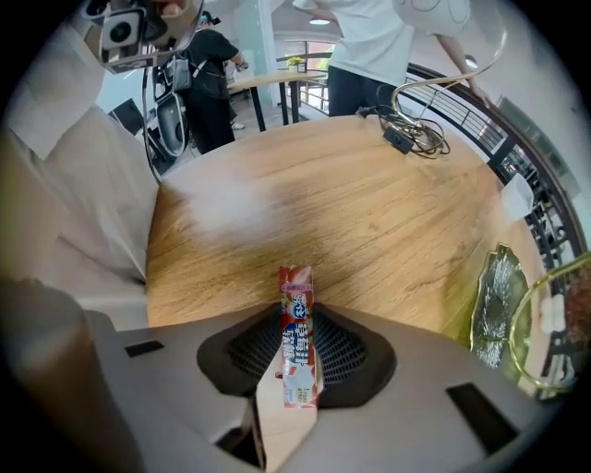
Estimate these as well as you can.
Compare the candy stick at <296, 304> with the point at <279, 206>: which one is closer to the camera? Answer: The candy stick at <296, 304>.
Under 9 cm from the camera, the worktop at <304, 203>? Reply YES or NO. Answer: NO
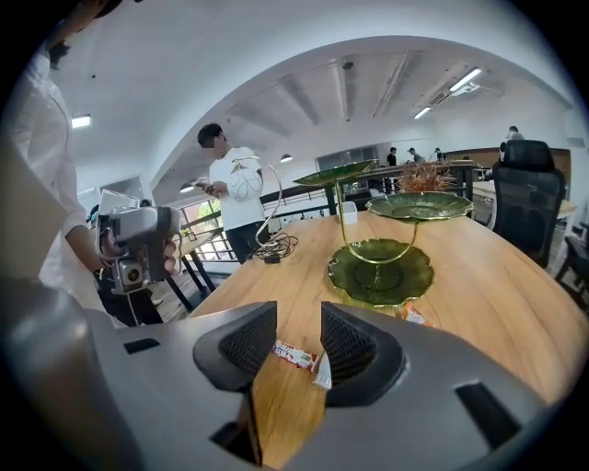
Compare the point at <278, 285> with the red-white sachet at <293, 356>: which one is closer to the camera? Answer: The red-white sachet at <293, 356>.
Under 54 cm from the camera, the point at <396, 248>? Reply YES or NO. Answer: YES
